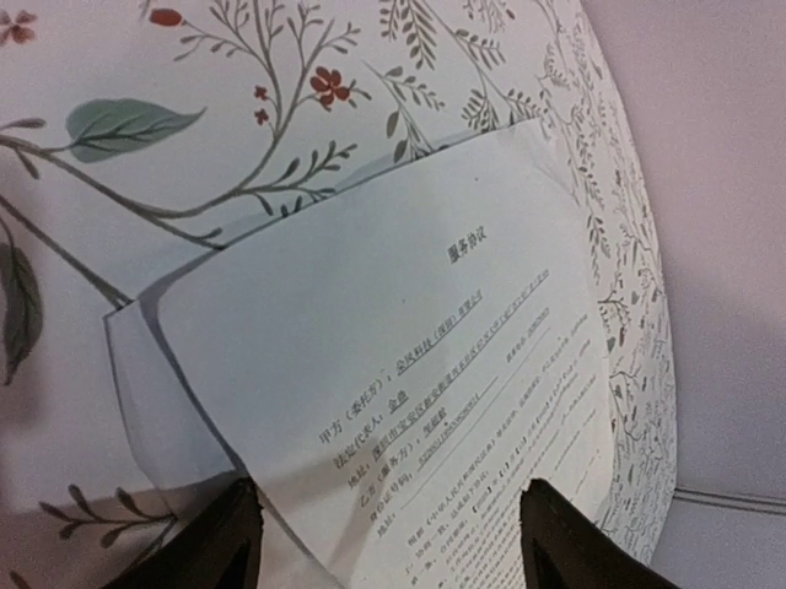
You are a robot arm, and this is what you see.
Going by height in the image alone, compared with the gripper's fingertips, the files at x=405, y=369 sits higher.
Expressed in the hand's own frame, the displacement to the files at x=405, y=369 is 0.5 centimetres to the right, 0.7 centimetres up and 4.7 centimetres forward.
